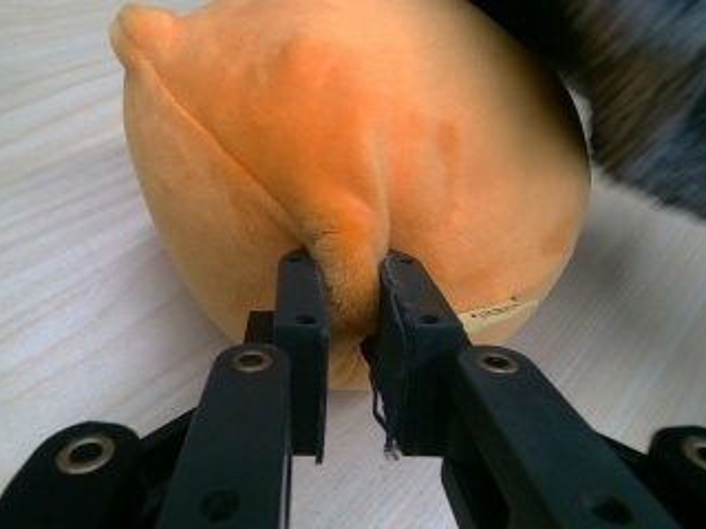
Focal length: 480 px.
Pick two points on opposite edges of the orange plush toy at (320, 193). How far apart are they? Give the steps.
True span ≈ 11.3 cm
Endpoints: (146, 193), (585, 193)
Apparent span = 585 − 146 = 439 px
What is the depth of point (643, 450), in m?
0.184
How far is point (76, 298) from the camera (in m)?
0.162
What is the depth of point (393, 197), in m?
0.098
